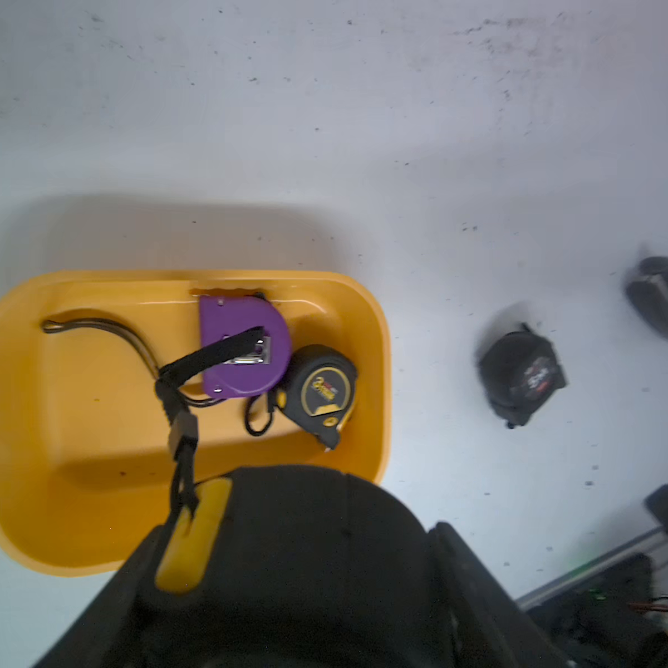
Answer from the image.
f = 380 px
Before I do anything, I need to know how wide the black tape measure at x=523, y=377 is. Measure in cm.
In reality, the black tape measure at x=523, y=377 is 7.5 centimeters wide.
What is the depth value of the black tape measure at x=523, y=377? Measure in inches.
The depth of the black tape measure at x=523, y=377 is 13.1 inches.
